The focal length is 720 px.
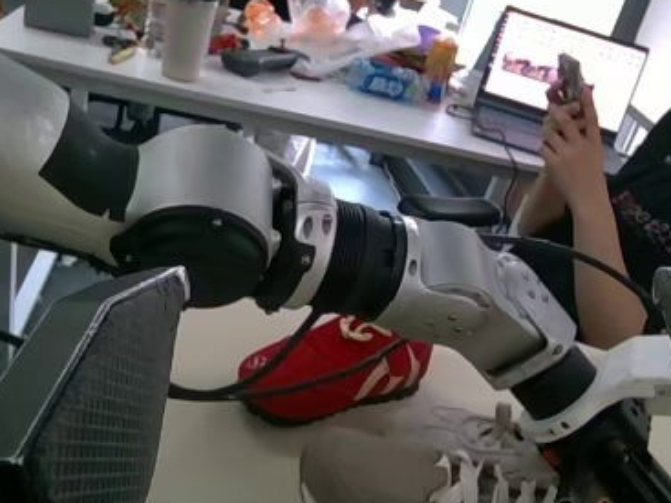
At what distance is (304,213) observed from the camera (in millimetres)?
334

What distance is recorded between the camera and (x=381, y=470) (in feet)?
1.342

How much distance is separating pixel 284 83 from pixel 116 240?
3.476 feet

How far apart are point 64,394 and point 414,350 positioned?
477 mm

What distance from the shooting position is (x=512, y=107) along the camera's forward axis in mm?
1474

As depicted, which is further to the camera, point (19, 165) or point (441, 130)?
point (441, 130)

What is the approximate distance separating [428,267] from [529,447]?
0.510ft

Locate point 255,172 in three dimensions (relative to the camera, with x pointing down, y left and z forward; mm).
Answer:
(-36, 37, 330)

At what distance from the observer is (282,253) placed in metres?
0.331

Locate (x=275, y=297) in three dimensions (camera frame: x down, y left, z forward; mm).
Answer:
(21, 28, 341)

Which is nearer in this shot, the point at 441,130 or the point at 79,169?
the point at 79,169

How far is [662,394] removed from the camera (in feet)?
1.202

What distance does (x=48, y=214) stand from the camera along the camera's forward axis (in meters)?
0.301

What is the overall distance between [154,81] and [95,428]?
1.160m

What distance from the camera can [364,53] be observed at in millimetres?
1444

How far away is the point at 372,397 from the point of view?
0.528 metres

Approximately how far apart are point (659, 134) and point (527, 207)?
0.889ft

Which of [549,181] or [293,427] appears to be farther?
[549,181]

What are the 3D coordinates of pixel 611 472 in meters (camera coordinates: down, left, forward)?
(0.122, -0.152, 0.385)

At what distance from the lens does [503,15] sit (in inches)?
56.47

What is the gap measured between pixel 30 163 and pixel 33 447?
253 millimetres

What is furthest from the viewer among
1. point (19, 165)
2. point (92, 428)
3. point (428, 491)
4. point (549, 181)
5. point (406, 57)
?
point (406, 57)

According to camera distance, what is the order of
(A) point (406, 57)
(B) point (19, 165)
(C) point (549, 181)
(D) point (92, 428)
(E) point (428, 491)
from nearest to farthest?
1. (D) point (92, 428)
2. (B) point (19, 165)
3. (E) point (428, 491)
4. (C) point (549, 181)
5. (A) point (406, 57)
